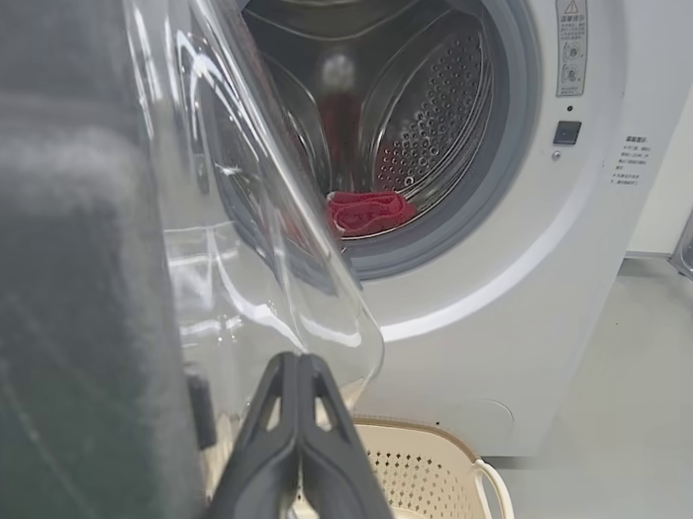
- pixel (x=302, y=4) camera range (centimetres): 64.9
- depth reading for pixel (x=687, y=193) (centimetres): 112.9
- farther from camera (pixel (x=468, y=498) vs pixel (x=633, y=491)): pixel (x=633, y=491)
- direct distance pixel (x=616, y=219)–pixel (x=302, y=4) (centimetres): 46.3
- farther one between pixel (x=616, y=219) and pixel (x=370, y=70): pixel (x=370, y=70)
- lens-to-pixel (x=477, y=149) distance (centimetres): 50.4
